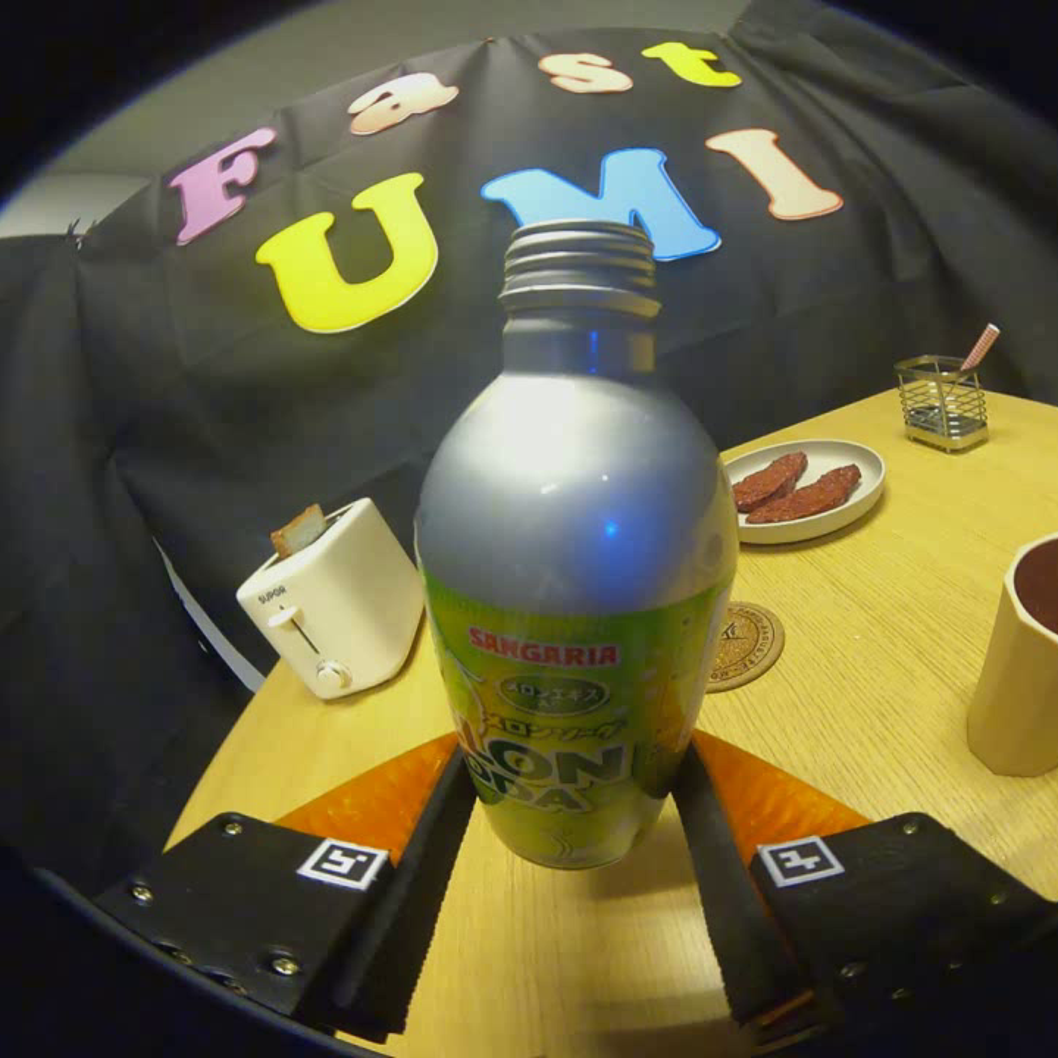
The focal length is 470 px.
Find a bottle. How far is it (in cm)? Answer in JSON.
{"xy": [572, 523], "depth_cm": 6.9}
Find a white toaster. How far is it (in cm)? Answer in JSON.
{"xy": [331, 600], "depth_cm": 36.6}
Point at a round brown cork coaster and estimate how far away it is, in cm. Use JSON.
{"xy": [748, 634], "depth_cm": 29.5}
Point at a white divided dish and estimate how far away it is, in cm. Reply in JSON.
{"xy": [828, 453], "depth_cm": 49.2}
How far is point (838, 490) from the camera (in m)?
0.398
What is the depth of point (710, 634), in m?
0.088
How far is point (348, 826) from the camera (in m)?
0.077
